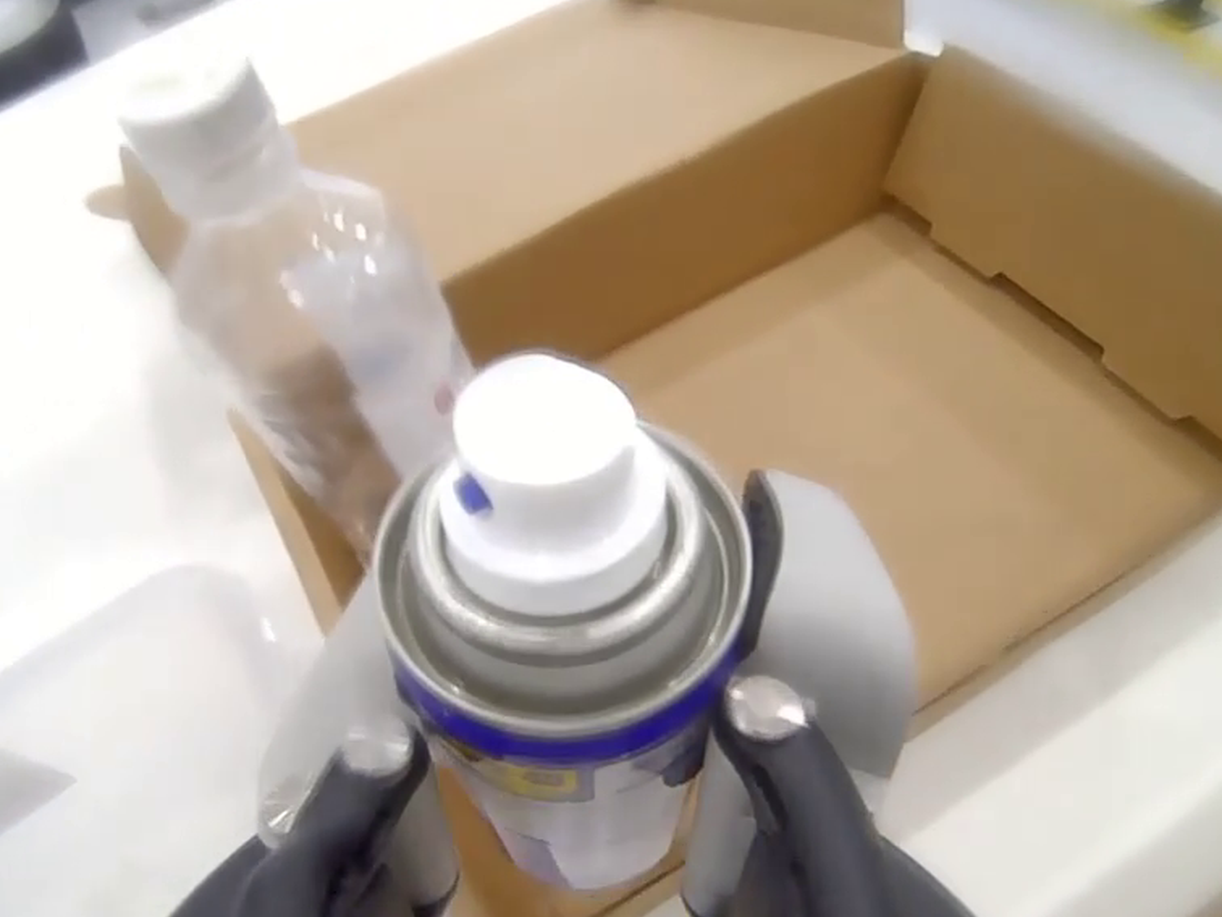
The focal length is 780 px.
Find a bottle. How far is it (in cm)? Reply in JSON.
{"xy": [309, 293], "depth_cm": 17.3}
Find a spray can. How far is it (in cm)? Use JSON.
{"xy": [568, 571], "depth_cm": 7.0}
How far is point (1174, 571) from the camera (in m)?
0.256
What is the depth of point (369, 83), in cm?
49.7
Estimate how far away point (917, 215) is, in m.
0.356
